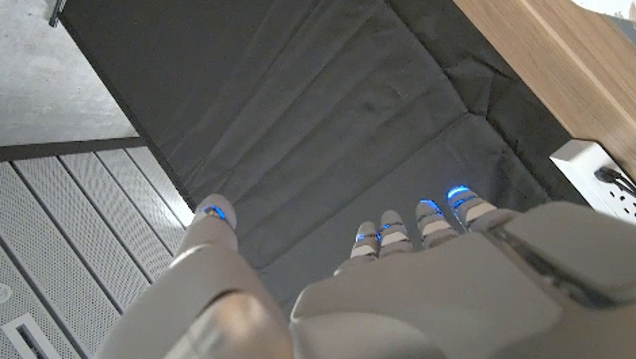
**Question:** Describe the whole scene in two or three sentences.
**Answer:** A grey robotic hand with blue glowing bands near its fingertips reaches over a dark, creased fabric surface. A wooden edge and a white power strip with a black plug are on the right. On the left are a light grey perforated panel with dark lines and a patch of grey, concrete-like surface.

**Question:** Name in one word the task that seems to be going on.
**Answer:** Reaching

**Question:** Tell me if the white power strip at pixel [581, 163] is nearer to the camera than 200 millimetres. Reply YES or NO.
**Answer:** NO.

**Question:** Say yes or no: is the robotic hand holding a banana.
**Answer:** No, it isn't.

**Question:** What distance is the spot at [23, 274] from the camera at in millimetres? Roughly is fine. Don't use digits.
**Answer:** One thousand forty-eight millimetres.

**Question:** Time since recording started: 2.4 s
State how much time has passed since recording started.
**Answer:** 2.4 seconds have passed since recording started.

